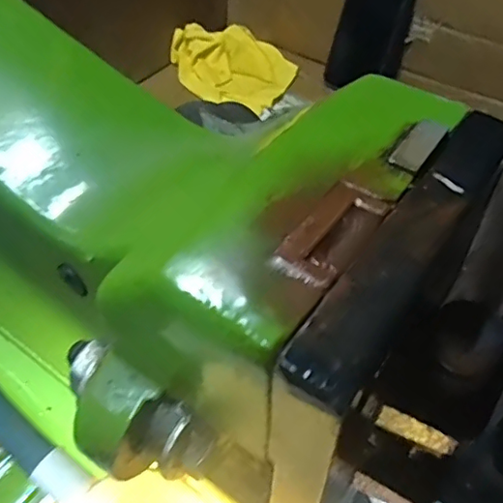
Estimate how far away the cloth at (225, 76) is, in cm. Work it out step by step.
Edges: (175, 28), (279, 98)
Actual size ≈ 17.4 cm
Apparent size = √((279 - 175)² + (98 - 28)²) = 125 px
Focal length ≈ 560 px
Distance from the camera = focal length × actual size / apparent size = 560 × 17.4 / 125 = 78.0 cm
